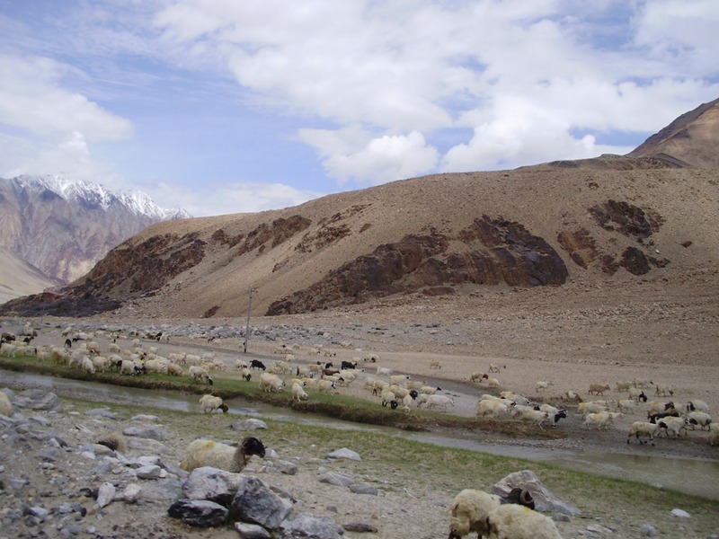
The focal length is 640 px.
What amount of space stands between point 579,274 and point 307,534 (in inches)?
2529

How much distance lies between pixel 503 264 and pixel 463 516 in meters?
61.4

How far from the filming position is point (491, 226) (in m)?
73.2

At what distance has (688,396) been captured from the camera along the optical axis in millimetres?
28797

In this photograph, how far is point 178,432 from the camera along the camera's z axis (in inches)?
620

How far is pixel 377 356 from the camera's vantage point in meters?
39.1

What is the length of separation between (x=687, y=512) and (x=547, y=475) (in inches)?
115

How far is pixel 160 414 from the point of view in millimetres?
18797

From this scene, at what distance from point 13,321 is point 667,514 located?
58957 millimetres

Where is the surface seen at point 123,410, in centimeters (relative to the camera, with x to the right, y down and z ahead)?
(-689, 411, 1875)

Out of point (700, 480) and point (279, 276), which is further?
point (279, 276)

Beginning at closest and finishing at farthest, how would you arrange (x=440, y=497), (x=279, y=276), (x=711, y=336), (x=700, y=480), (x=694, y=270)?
(x=440, y=497) < (x=700, y=480) < (x=711, y=336) < (x=694, y=270) < (x=279, y=276)

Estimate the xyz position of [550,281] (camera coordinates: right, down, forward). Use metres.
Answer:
(19.90, 1.26, 66.88)

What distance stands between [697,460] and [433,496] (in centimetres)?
1096

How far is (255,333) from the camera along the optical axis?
162ft

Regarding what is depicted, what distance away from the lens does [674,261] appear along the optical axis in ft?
228

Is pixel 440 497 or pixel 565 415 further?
pixel 565 415

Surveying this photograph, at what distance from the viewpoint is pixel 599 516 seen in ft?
38.7

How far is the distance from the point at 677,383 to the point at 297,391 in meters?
20.0

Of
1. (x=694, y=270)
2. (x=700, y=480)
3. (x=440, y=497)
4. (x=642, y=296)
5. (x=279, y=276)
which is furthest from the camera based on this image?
(x=279, y=276)

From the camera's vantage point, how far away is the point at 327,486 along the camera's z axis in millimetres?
11477

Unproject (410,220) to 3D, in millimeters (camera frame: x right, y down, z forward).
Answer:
(5949, -5739, 75188)

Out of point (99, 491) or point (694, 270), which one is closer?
point (99, 491)
